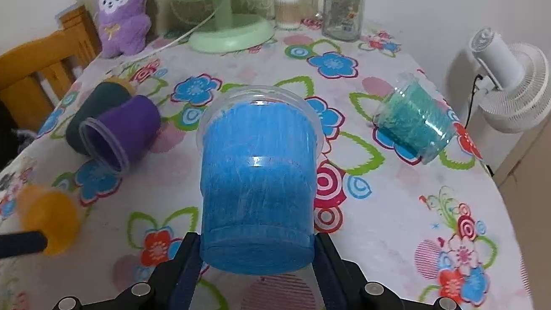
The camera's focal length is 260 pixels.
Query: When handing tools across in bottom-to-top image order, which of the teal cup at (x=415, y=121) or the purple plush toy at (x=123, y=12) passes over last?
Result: the purple plush toy
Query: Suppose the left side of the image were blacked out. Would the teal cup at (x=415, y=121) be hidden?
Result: no
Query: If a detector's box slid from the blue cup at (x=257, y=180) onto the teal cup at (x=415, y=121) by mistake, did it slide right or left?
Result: right
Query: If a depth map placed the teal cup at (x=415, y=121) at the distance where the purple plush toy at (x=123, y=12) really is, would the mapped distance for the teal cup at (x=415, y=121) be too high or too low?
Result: too high
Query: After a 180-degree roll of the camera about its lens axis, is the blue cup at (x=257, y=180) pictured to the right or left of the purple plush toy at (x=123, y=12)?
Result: left
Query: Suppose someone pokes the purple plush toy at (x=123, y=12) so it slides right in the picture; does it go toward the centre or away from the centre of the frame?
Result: toward the centre
